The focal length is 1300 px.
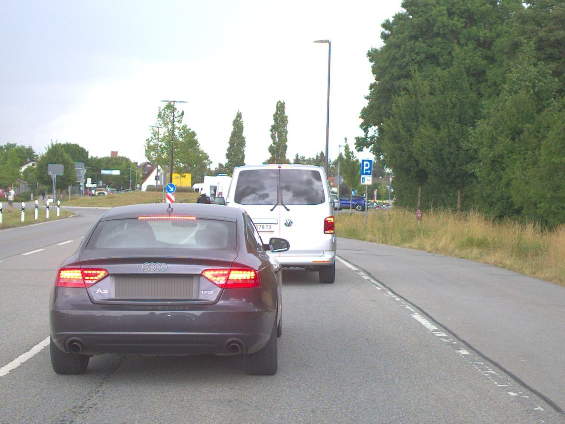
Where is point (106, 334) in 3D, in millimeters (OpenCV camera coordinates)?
(-1317, 910, 9696)

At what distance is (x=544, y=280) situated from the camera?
25289 mm

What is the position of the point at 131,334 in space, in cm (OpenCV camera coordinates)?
(-111, 90, 954)

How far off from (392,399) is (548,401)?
119cm

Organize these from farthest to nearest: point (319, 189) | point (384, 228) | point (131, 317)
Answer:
point (384, 228), point (319, 189), point (131, 317)

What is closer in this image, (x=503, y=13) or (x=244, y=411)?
(x=244, y=411)

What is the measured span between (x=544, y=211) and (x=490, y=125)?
10.8 metres

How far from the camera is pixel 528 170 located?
41.3 metres

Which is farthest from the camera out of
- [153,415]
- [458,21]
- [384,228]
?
[458,21]

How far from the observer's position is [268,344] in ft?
32.1

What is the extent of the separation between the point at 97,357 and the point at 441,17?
67773 millimetres

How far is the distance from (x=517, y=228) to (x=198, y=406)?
3194cm

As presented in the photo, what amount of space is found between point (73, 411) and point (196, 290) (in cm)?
131

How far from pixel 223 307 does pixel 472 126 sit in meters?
45.9

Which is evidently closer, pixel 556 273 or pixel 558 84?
pixel 556 273

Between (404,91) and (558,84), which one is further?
(404,91)

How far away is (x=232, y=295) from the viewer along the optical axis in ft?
31.6

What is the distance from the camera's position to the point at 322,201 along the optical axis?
2078cm

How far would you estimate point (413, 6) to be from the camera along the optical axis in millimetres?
76806

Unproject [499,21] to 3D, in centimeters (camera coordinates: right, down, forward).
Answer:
(1234, -1076, 7349)

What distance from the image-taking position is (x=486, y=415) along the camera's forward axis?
896 centimetres

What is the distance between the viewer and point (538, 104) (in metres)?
46.1

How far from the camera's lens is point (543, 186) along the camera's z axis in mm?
37127
